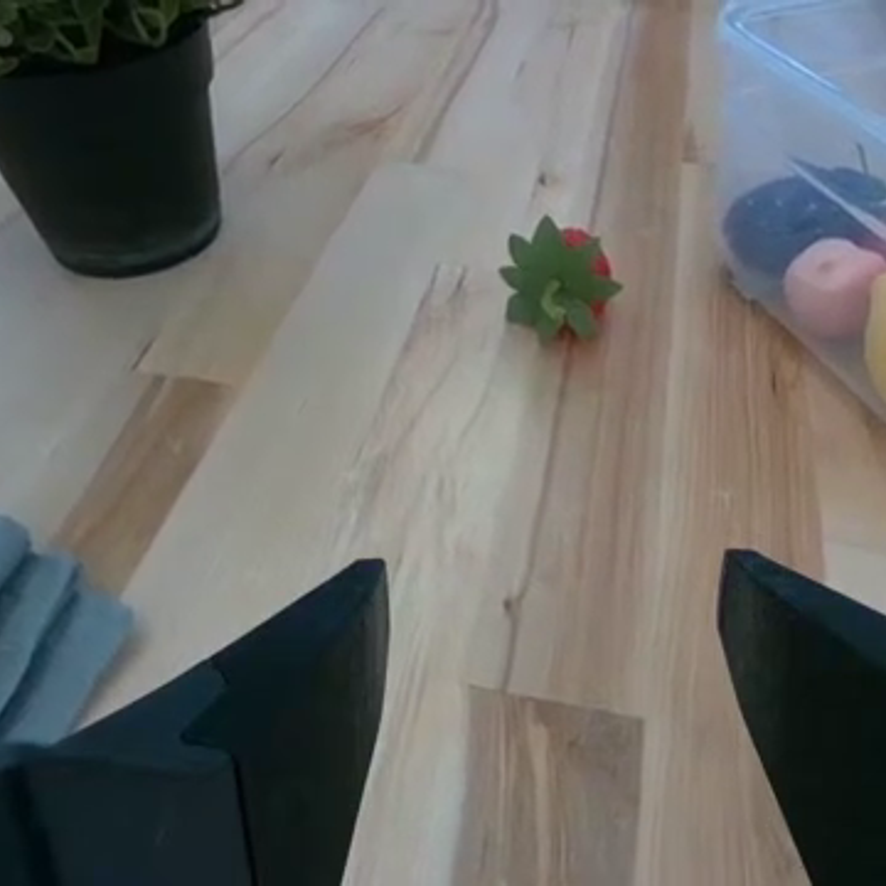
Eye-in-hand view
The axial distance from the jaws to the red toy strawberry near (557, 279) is 6.3 inches.
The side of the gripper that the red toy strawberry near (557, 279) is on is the right.
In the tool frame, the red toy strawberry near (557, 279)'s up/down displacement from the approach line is 0.8 inches up.
